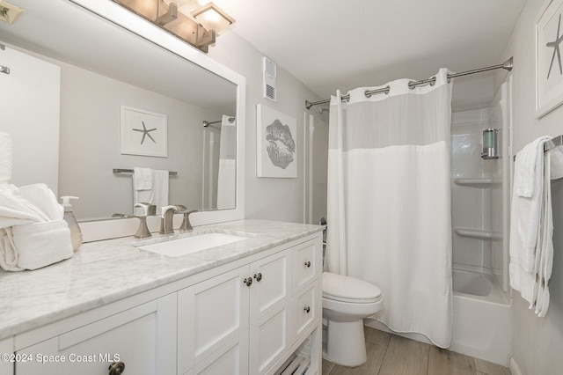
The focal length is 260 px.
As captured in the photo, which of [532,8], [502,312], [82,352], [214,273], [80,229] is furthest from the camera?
[502,312]

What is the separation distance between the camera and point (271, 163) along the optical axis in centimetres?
204

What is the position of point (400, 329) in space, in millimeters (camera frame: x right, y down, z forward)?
(917, 1093, 2002)

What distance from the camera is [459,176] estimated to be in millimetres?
2770

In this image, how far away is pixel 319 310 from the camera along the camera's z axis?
1.50 meters

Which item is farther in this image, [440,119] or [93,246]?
[440,119]

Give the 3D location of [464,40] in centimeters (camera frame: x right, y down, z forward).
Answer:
(126, -102, 179)

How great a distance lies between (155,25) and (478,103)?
9.77ft

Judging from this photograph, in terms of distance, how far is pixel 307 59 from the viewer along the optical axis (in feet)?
6.79

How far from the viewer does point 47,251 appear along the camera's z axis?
0.72 meters

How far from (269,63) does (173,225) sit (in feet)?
4.61

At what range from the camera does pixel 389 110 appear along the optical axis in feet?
6.79

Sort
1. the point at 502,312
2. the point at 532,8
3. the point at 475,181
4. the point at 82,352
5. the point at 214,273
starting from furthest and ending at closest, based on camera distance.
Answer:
the point at 475,181 > the point at 502,312 > the point at 532,8 > the point at 214,273 > the point at 82,352

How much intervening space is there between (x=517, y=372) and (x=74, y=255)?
2344mm

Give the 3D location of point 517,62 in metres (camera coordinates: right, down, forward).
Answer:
(1.46, -0.77, 1.61)

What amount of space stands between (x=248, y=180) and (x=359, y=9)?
4.08 ft

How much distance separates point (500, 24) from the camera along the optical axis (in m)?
1.62

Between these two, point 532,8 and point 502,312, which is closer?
point 532,8

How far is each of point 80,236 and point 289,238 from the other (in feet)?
2.63

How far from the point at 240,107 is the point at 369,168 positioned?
1.14m

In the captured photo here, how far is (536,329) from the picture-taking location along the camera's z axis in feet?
4.19

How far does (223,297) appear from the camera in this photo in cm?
87

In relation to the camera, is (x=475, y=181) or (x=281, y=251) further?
(x=475, y=181)
